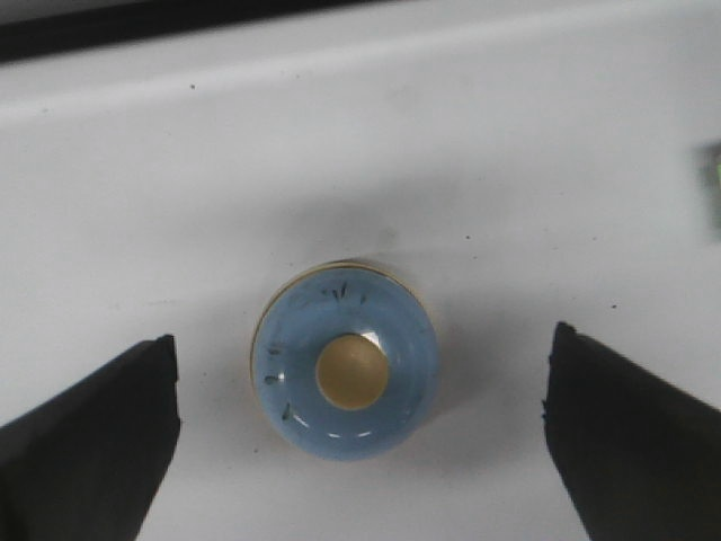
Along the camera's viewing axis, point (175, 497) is 7.4 inches out.
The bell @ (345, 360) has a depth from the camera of 6.1 inches.
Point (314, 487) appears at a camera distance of 7.5 inches.
